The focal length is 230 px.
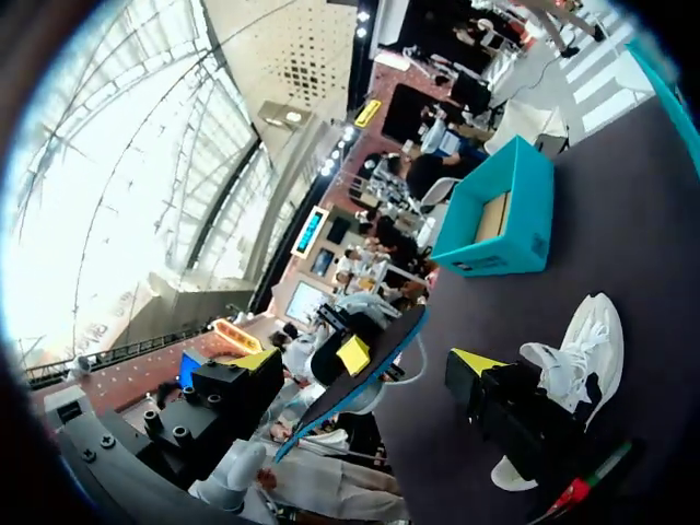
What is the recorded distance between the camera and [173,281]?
4.010 m

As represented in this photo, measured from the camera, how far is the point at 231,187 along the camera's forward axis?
17.265 ft

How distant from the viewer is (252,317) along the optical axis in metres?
6.200

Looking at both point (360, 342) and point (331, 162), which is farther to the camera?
point (331, 162)

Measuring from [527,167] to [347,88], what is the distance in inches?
246.68

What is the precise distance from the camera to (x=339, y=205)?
6448 millimetres

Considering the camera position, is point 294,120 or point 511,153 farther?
point 294,120

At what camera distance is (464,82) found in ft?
7.436

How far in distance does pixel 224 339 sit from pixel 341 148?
5.915 meters

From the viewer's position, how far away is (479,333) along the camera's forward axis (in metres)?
0.521

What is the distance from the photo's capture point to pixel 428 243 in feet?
8.839

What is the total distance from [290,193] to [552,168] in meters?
6.817

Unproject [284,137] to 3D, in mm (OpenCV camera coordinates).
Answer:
(-2271, -3709, 5447)

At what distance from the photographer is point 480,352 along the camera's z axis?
478 millimetres

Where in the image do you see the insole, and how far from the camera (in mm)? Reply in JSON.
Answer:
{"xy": [366, 377], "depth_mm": 151}

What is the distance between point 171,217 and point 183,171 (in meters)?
1.082

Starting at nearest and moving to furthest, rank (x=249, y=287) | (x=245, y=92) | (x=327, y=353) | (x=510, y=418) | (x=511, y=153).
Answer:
(x=510, y=418) < (x=327, y=353) < (x=511, y=153) < (x=245, y=92) < (x=249, y=287)

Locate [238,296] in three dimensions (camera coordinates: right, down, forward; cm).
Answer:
(-388.0, 85.6, 628.1)
